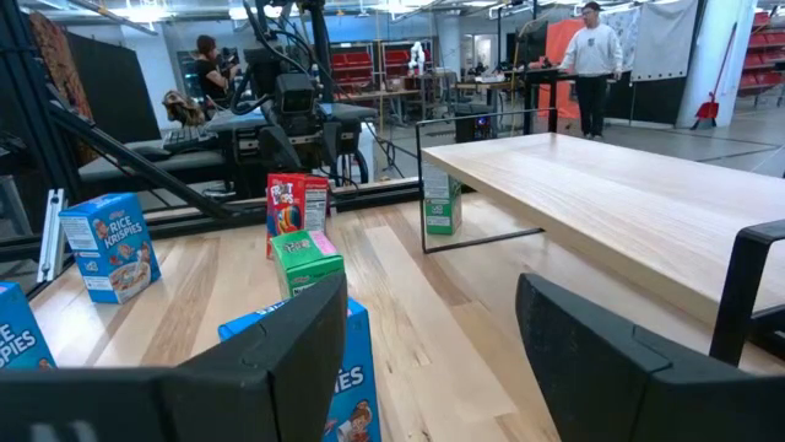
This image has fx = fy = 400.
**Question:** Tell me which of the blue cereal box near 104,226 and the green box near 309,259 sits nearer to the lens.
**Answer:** the green box

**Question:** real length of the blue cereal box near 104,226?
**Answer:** approximately 12.3 cm

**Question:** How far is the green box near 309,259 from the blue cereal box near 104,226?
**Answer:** approximately 32.1 cm

